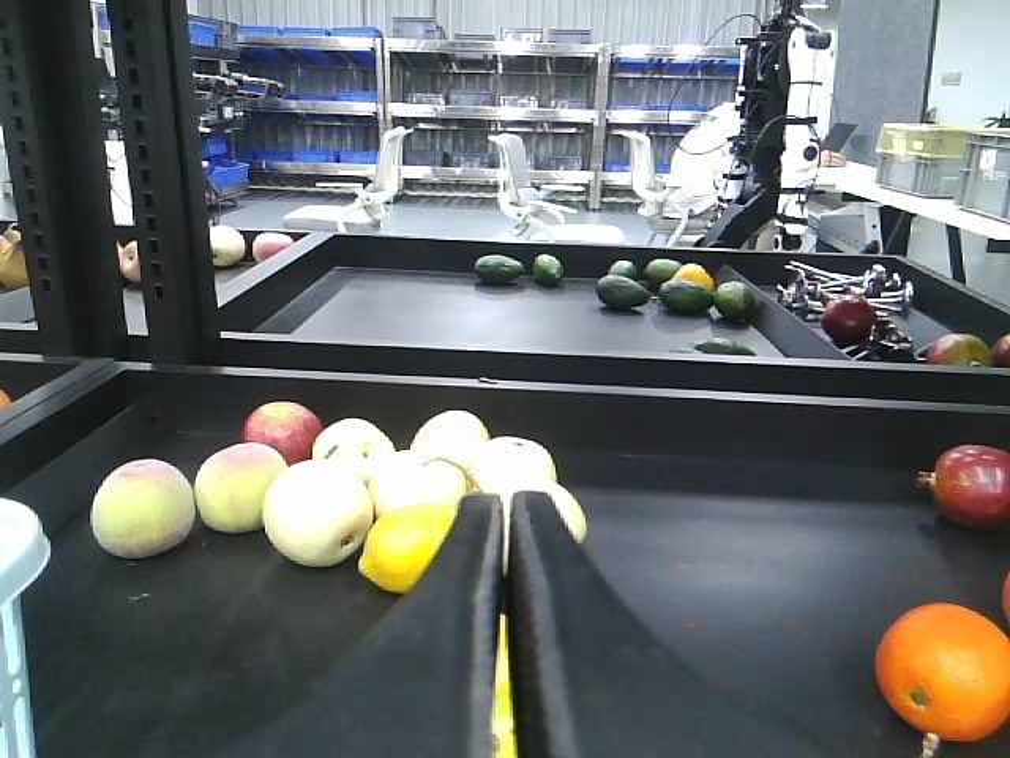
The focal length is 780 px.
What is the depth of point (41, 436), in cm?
72.3
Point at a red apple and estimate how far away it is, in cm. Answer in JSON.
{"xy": [969, 477], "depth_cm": 69.7}
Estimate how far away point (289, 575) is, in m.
0.622
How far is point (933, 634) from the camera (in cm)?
46.9
